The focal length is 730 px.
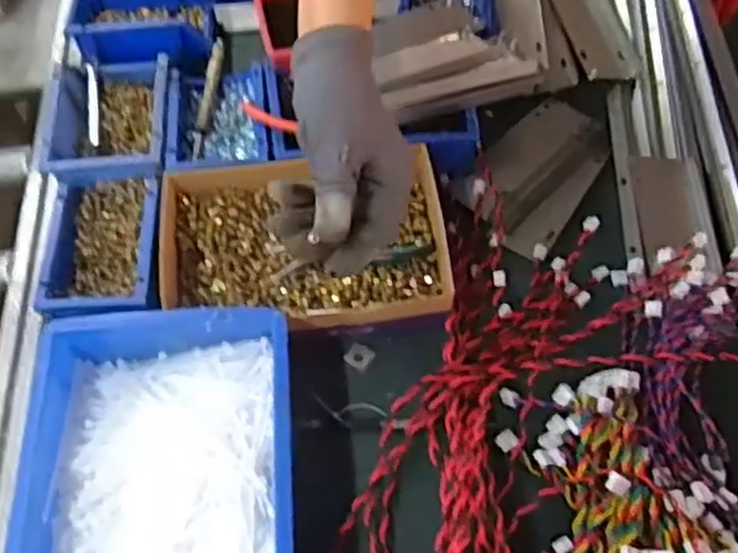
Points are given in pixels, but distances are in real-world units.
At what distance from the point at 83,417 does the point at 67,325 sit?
0.265 ft

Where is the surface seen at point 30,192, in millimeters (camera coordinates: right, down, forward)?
(-381, -95, 800)

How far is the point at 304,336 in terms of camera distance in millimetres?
680

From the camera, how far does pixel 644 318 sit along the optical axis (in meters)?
0.667

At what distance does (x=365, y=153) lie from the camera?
1.476ft

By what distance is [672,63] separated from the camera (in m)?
0.830

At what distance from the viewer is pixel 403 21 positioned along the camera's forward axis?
2.599 feet

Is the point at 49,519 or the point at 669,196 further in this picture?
the point at 669,196

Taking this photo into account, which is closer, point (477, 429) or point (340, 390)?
point (477, 429)

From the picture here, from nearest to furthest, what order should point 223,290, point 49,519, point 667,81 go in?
1. point 49,519
2. point 223,290
3. point 667,81

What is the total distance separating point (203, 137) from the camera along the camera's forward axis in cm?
76.2

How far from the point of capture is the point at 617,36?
2.805 feet

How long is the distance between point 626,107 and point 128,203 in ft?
1.763

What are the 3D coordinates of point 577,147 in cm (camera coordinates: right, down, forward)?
(22.0, -13.6, 78.2)

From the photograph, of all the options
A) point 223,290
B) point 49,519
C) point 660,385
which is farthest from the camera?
point 223,290

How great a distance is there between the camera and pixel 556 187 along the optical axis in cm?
76.1

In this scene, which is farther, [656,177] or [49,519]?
[656,177]

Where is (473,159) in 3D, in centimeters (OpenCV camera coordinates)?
(10.9, -12.4, 77.4)

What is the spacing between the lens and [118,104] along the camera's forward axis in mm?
799

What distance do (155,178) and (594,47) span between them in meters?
0.516

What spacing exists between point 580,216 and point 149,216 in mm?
420

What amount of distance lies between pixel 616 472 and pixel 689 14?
555 millimetres

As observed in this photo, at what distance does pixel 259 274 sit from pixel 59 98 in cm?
31.0
